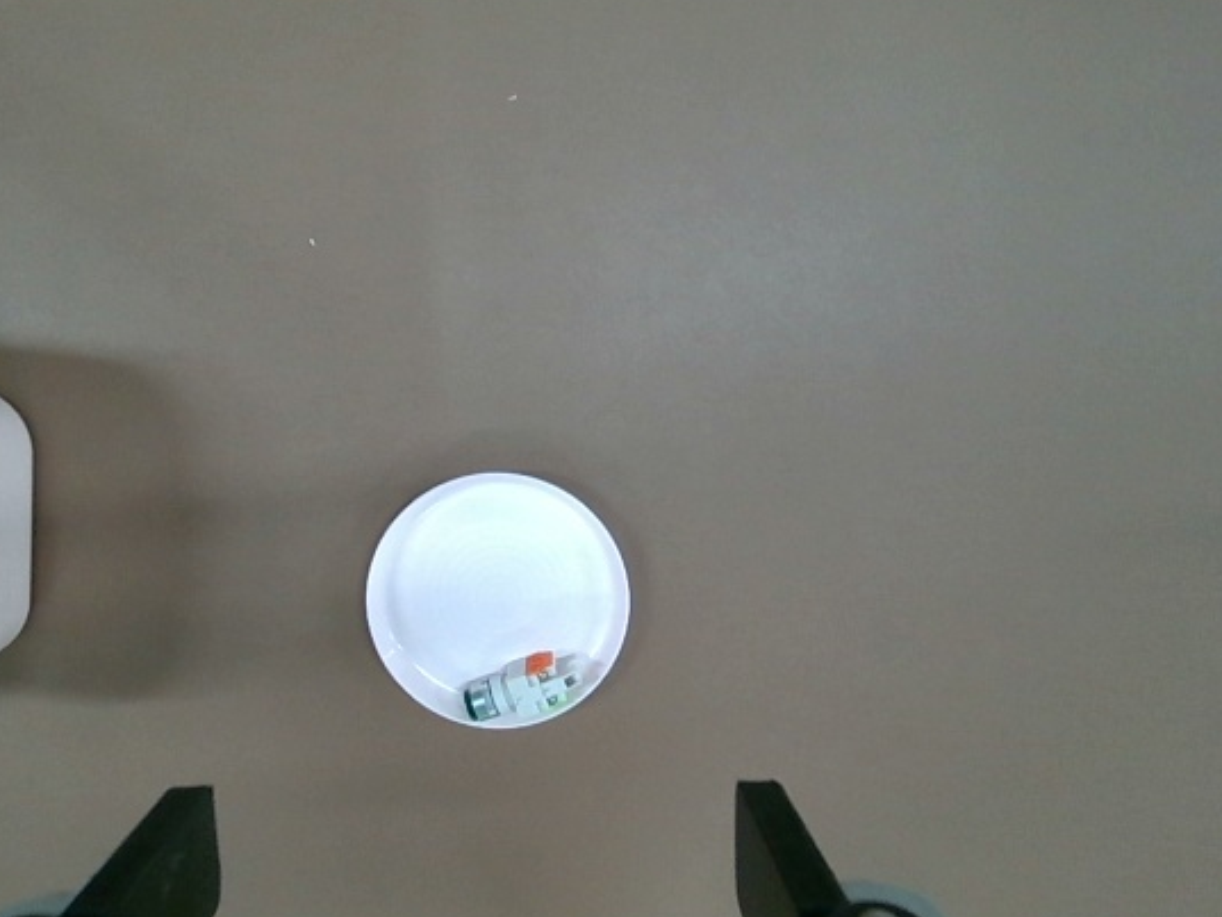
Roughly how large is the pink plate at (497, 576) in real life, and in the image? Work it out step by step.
Real size ≈ 18.3 cm
Edges: (406, 508), (591, 693)
Apparent size = √((591 − 406)² + (693 − 508)²) = 262 px
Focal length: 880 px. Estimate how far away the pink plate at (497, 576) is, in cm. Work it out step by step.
Depth = focal length × real size ÷ apparent size = 880 × 18.3 ÷ 262 = 61.5 cm
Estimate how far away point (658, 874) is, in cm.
65.6
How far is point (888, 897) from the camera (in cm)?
65.2
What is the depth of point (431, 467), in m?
0.621
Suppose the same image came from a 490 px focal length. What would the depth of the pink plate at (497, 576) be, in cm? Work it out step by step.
Depth = focal length × real size ÷ apparent size = 490 × 18.3 ÷ 262 = 34.2 cm
